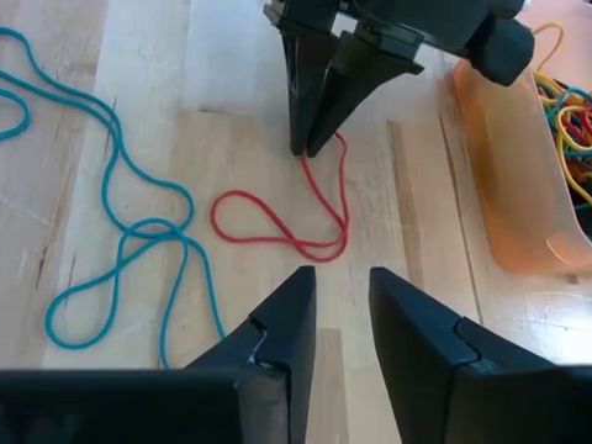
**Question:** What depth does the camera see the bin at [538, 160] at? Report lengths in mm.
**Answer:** The bin at [538, 160] sits about 212 mm away.

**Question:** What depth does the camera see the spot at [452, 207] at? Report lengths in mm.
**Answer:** The spot at [452, 207] sits about 256 mm away.

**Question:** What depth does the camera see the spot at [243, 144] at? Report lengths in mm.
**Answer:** The spot at [243, 144] sits about 232 mm away.

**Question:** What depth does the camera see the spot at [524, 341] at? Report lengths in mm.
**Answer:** The spot at [524, 341] sits about 234 mm away.

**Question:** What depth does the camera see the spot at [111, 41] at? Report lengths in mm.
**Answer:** The spot at [111, 41] sits about 233 mm away.

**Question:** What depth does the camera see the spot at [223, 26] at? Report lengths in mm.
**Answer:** The spot at [223, 26] sits about 259 mm away.

